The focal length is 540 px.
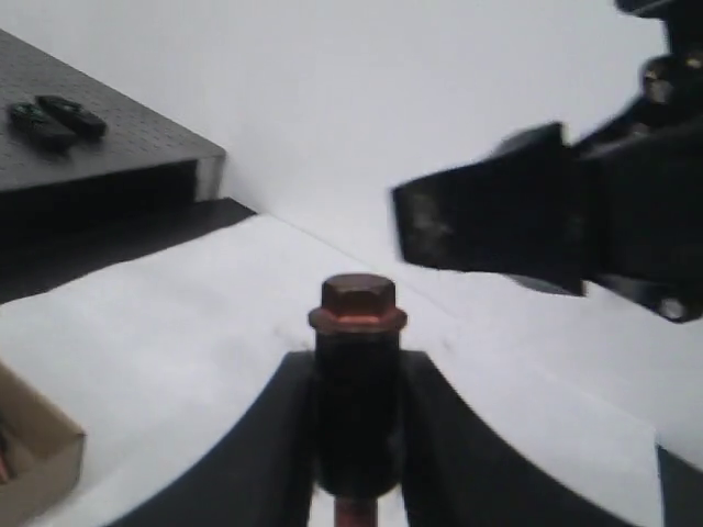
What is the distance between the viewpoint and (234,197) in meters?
0.81

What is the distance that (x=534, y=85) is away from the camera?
1.869ft

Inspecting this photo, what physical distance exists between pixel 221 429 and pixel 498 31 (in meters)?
0.47

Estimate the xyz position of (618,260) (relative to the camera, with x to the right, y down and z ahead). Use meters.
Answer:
(0.077, 0.006, 0.158)

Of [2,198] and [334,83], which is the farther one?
[334,83]

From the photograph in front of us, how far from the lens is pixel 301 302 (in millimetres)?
622

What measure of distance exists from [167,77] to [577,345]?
67.0 cm

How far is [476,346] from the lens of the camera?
2.150 ft

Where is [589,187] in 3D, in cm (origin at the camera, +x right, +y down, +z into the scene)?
(6.9, -1.5, 15.9)

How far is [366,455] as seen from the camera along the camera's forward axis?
10.4 centimetres

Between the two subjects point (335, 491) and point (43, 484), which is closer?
point (335, 491)

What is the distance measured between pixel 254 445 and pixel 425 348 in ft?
1.81

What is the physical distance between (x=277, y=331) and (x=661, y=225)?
0.46 metres

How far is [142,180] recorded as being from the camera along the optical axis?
2.215 feet

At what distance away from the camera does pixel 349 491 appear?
0.344ft

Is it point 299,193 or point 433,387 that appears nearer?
point 433,387

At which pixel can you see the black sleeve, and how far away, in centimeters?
[357, 422], 10.4 centimeters

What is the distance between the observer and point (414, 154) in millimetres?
657
